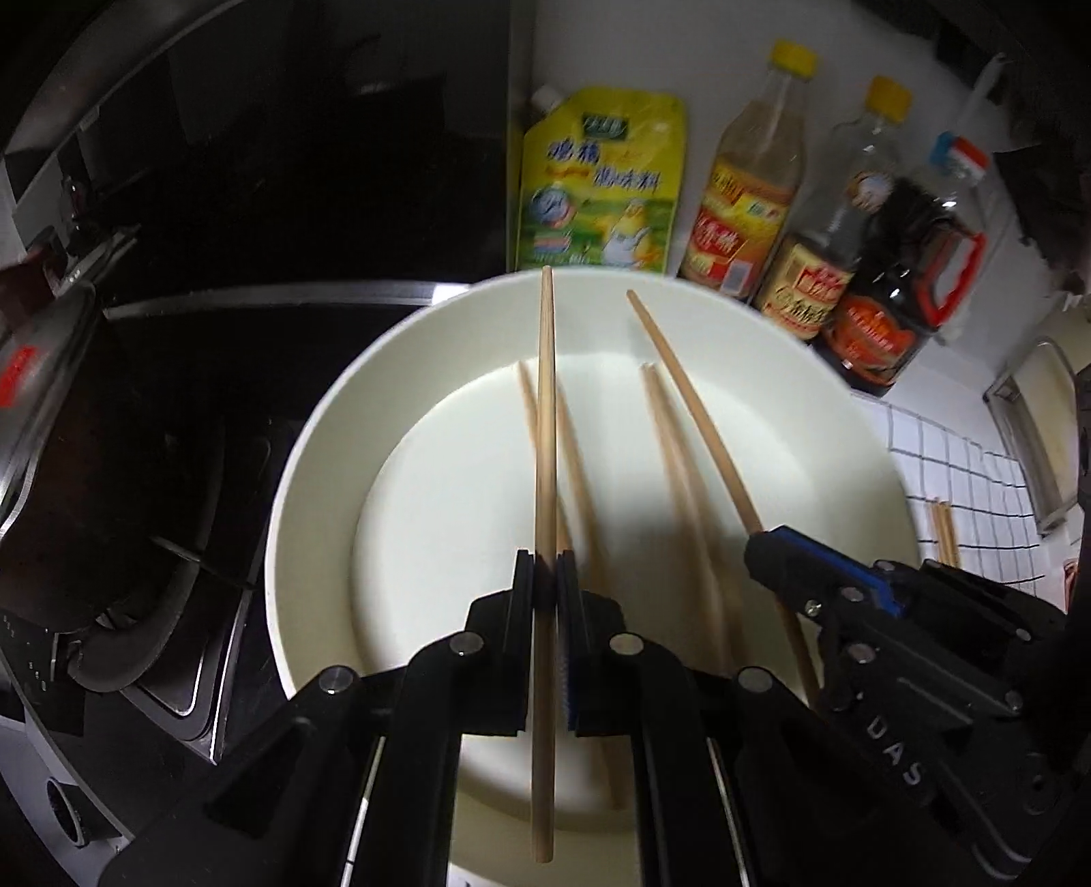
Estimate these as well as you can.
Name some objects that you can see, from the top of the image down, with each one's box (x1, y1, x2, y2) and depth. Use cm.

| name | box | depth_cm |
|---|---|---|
| yellow seasoning pouch | [518, 87, 685, 273] | 26.7 |
| large white pan | [265, 269, 916, 887] | 20.1 |

